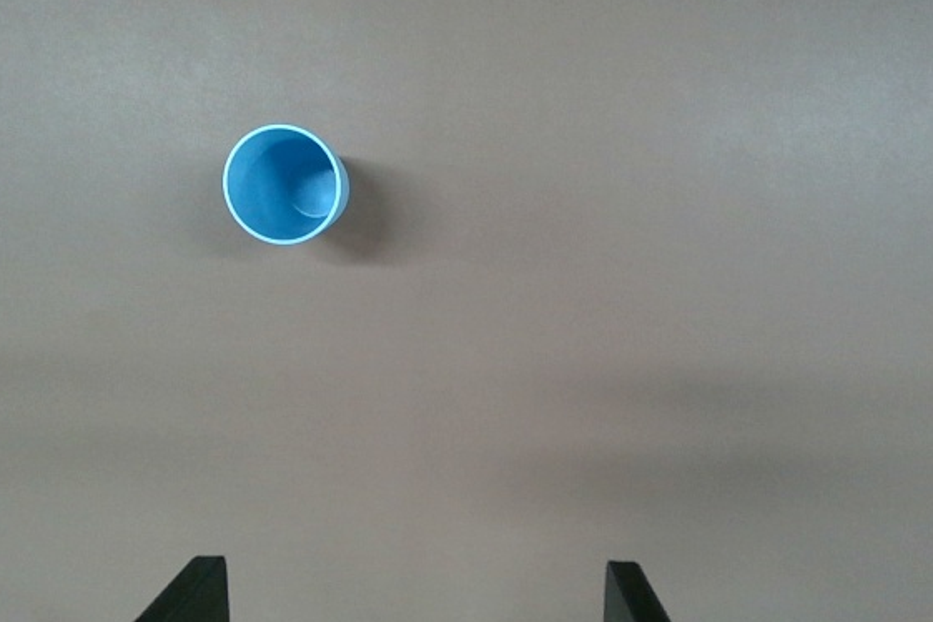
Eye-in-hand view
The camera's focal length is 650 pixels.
With depth held fixed, what translation aligns the gripper with the cup at x=285, y=178? (in cm)
Answer:
12.8 left, 14.7 up
How far does the arm still need to advance before the fingertips are even with the cup at x=285, y=178? (in cm)
Answer:
36.6
